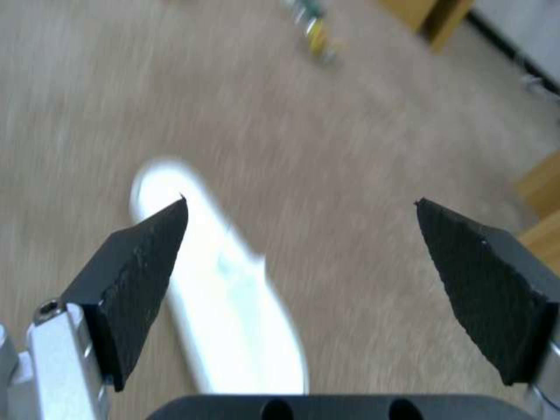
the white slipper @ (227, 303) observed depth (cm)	27.6
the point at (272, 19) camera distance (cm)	56.1
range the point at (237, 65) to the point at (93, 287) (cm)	43.3
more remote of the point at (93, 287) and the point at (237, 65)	point at (237, 65)
